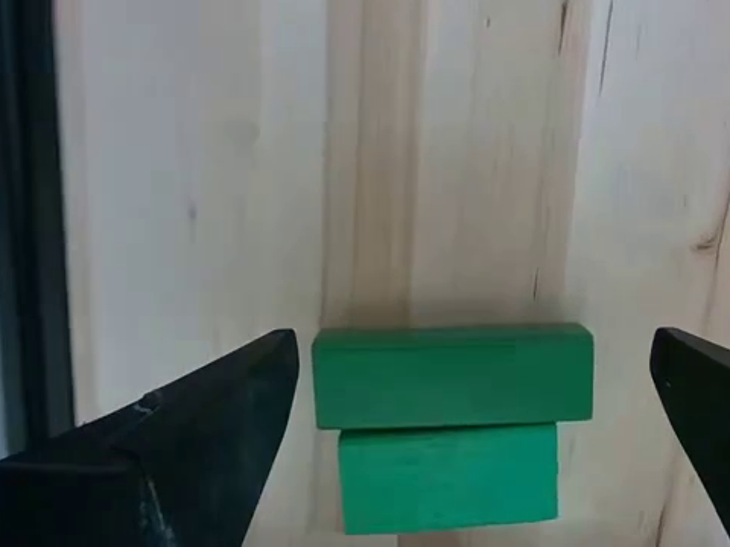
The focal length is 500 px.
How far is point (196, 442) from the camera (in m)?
0.069
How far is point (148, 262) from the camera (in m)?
0.139
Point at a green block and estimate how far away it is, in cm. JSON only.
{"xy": [431, 479], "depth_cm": 13.5}
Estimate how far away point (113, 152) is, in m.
0.134
